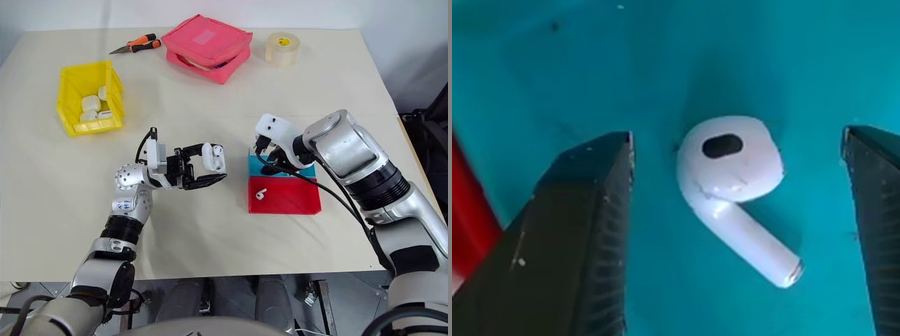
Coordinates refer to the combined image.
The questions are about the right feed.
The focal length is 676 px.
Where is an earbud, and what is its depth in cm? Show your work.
Pixel: (733, 178)
Opposite edges: (720, 116), (746, 261)
Span in the image = √((746 − 720)² + (261 − 116)²) = 147 px
True span ≈ 2.7 cm
Distance from the camera = focal length × true span ÷ span in the image = 676 × 2.7 ÷ 147 = 12.4 cm
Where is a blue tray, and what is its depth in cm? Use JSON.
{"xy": [853, 45], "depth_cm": 12.7}
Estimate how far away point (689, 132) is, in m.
0.12
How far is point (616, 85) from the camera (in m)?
0.13
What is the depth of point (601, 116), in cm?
12.8
